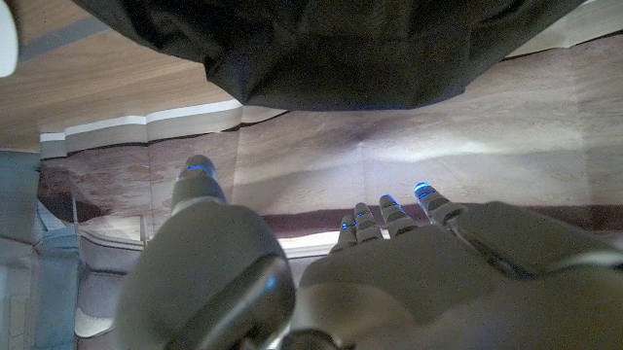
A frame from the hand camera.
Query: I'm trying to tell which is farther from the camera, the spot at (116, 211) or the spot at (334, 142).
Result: The spot at (116, 211).
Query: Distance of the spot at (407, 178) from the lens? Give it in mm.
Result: Approximately 285 mm.
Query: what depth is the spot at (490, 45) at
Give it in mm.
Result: Approximately 114 mm.
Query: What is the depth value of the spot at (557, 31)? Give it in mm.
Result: Approximately 253 mm.
